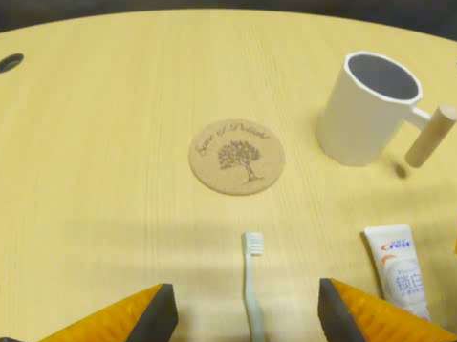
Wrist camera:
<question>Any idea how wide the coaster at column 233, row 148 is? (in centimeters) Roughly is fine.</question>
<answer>9 centimeters</answer>
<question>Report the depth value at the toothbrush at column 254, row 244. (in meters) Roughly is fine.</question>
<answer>0.24 meters</answer>
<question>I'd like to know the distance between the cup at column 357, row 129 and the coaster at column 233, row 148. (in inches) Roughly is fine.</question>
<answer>5 inches</answer>
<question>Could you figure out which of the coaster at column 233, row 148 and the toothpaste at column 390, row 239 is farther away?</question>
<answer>The coaster</answer>
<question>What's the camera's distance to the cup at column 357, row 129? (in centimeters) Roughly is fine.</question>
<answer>27 centimeters</answer>
